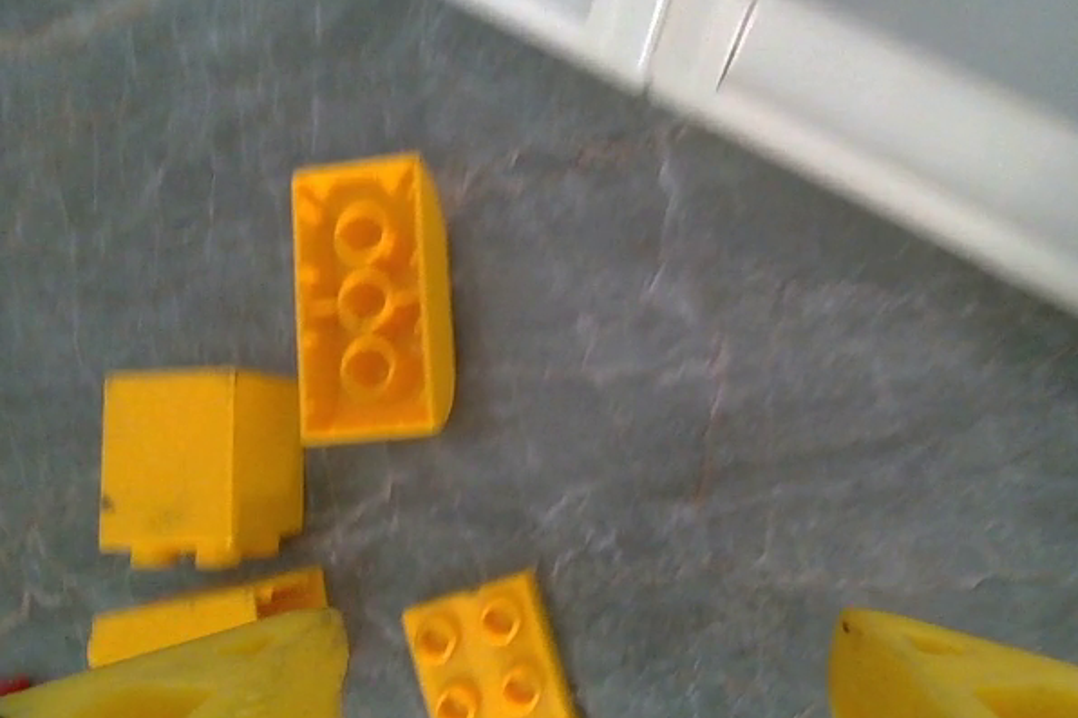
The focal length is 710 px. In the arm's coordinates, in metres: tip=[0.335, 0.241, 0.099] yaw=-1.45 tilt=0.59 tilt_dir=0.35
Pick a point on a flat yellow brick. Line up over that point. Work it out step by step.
Flat yellow brick: at (505, 691)
Going straight down, the gripper lands at: (638, 562)
Gap right in the image ≈ -0.030 m
Gap up in the image ≈ -0.028 m
Image right, in the arm's axes = (cos(yaw), sin(yaw)) = (cos(-1.45), sin(-1.45)) = (0.121, -0.993)
Image up, in the arm's axes = (-sin(yaw), cos(yaw)) = (0.993, 0.121)
Move = gap right * image right + gap up * image up = -0.030 * (0.121, -0.993) + (-0.028) * (0.993, 0.121) = (-0.031, 0.026) m
Goal = tip + move = (0.335, 0.241) + (-0.031, 0.026) = (0.304, 0.267) m
Length of the move = sqrt((-0.031)^2 + 0.026^2) = 0.040 m
Lined up before the move (within 0.02 m)? 0.040 >= 0.02, so no
